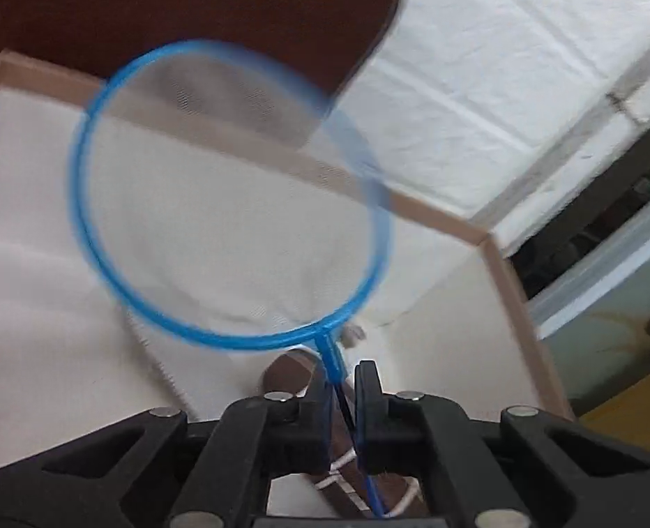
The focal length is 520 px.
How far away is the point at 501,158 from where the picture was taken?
1.182 feet

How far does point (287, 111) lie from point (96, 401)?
166mm

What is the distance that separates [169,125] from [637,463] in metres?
0.208

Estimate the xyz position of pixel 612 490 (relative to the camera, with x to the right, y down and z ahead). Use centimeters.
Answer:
(4.1, 3.3, 6.2)

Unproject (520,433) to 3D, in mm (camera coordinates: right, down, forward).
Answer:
(34, 30, 83)

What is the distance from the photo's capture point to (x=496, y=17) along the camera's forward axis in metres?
0.263

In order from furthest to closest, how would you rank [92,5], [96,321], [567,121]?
[567,121] > [96,321] > [92,5]

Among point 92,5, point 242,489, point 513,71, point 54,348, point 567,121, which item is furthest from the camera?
point 567,121

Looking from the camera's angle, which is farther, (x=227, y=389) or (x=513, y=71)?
(x=513, y=71)

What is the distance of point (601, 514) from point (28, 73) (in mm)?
217

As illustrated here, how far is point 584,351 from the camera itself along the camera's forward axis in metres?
0.674

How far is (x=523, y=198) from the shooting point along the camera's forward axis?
1.230 feet

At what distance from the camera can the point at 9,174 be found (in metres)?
0.206

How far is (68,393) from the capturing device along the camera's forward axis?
0.224 metres

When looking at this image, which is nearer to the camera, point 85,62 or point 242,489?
point 242,489

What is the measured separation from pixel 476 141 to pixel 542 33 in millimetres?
91

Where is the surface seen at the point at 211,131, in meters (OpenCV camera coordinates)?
(-0.051, -0.059, 0.222)

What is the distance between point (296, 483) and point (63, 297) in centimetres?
15.5

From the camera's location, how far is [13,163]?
202 millimetres

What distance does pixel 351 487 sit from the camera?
0.245 m

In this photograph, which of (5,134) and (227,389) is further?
(227,389)

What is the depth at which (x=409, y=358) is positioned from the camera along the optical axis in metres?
0.360

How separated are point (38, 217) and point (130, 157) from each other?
0.064m
